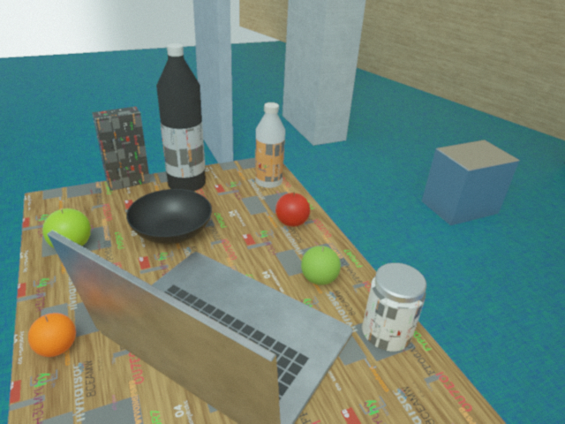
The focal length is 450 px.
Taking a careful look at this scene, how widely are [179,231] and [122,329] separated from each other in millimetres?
306

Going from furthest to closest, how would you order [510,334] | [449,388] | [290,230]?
[510,334], [290,230], [449,388]

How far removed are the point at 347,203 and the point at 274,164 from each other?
1.611 meters

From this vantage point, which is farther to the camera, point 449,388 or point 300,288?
point 300,288

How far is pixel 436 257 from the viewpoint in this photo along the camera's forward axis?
2.215 m

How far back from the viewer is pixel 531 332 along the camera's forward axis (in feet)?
6.054

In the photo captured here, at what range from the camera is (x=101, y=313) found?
0.612m

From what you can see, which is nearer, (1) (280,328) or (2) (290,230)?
(1) (280,328)

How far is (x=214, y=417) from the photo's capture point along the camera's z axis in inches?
22.76

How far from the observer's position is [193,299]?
72.7 centimetres

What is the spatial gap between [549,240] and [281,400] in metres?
2.285

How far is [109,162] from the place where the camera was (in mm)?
965

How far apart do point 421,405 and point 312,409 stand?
5.86 inches

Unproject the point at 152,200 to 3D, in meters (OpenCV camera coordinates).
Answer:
(-0.268, -0.025, 0.919)

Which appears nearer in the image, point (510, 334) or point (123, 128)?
point (123, 128)

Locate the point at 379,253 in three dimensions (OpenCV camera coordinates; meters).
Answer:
(0.481, 0.204, 2.222)

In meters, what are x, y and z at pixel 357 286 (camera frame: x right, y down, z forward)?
(0.133, 0.132, 0.789)

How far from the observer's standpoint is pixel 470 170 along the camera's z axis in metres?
2.249

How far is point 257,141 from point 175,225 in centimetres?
26.3

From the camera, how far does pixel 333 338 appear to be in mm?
677

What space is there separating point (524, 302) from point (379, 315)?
165.8 centimetres

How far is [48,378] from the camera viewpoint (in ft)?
2.009

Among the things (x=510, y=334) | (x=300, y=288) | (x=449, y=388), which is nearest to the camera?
(x=449, y=388)
